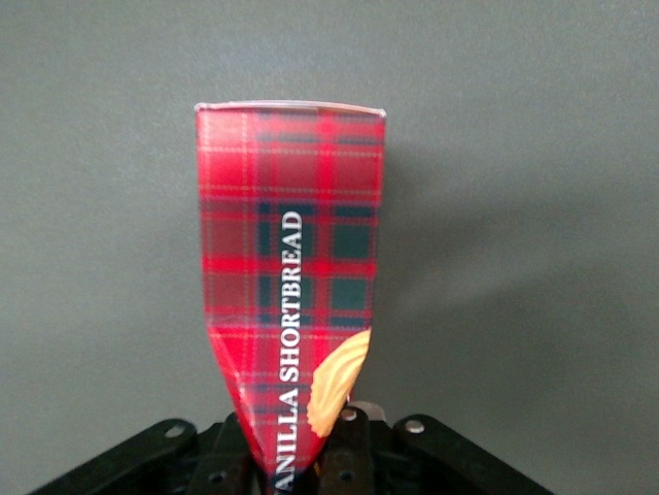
From the lens, the point at 100,395 is about twenty-two centimetres away.
The extra depth of the point at 112,119 over the box seen at 295,258 is ten centimetres.
Along the camera's viewing axis, the point at 244,305 is nine centimetres out.
Between the point at 422,28 and the point at 622,426, the greater distance from the camera belongs to the point at 622,426.
The depth at the point at 177,44 is eighteen centimetres.
